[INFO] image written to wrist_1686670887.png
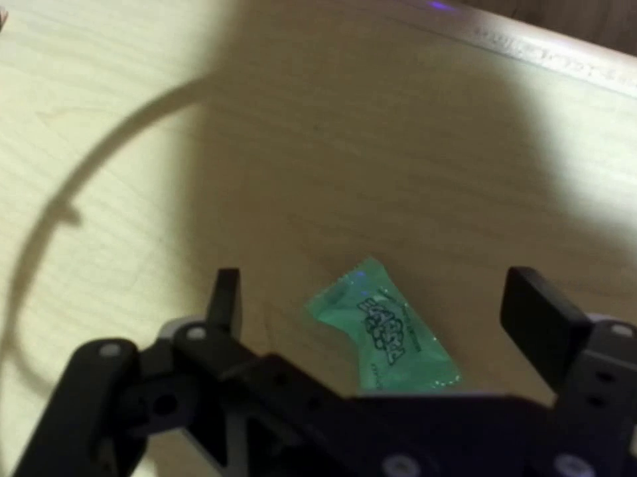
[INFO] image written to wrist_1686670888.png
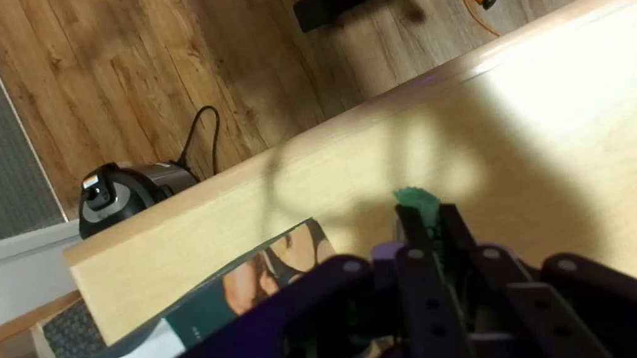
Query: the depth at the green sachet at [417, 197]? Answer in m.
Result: 0.167 m
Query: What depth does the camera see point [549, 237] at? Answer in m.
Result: 0.430 m
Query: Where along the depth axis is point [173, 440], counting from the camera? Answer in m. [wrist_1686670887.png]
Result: 0.201 m
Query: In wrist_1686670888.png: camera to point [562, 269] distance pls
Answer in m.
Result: 0.116 m
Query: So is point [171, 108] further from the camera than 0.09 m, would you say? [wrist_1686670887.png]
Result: Yes
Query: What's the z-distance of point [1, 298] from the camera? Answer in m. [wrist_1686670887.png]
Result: 0.218 m
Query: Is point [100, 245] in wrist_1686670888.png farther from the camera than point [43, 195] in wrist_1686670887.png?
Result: Yes
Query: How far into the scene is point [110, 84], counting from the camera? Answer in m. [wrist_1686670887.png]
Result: 0.233 m
